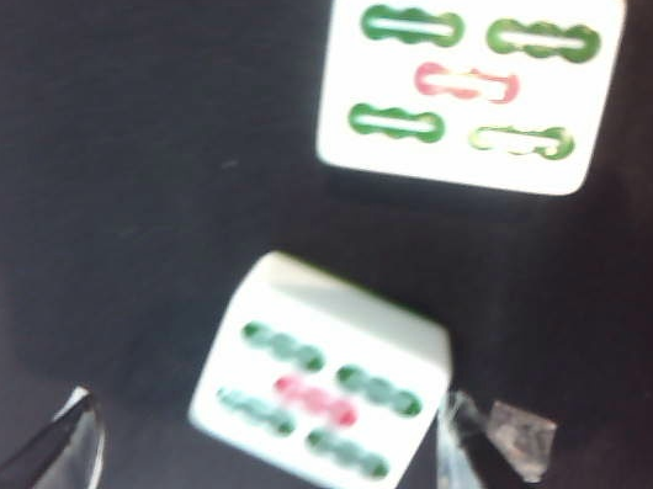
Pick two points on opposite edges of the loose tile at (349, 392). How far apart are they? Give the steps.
True span ≈ 4.5 cm
Endpoints: (218, 331), (428, 429)
Span in the image = √((428 - 218)² + (429 - 331)²) = 232 px
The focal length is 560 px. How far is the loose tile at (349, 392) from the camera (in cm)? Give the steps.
Distance from the camera = focal length × true span / span in the image = 560 × 4.5 / 232 = 10.9 cm
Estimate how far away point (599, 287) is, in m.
0.116
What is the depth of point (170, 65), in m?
0.121
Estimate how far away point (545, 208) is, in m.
0.114
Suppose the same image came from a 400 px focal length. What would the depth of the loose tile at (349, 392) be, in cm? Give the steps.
Distance from the camera = focal length × true span / span in the image = 400 × 4.5 / 232 = 7.8 cm
